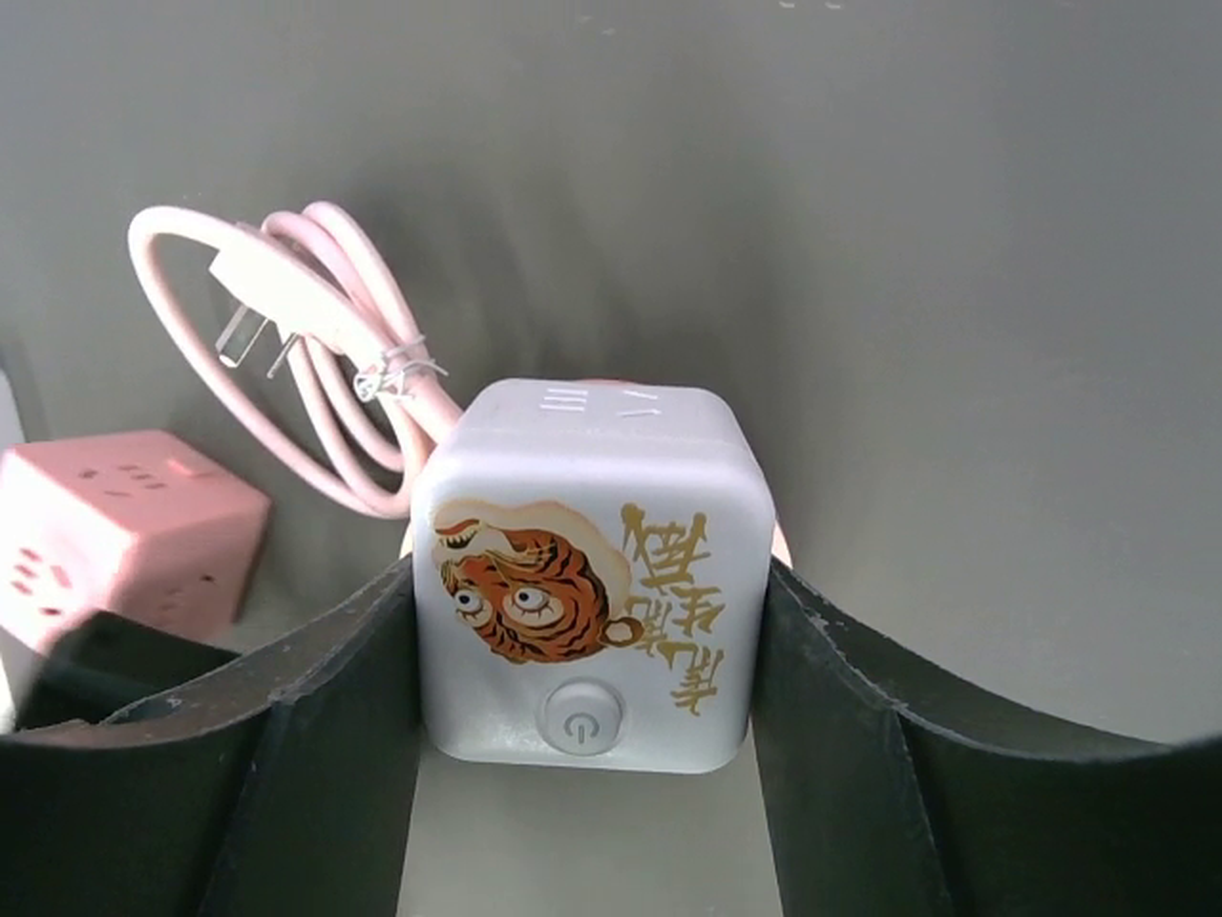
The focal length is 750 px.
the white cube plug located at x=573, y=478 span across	5.5 cm
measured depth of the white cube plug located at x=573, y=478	11.2 cm
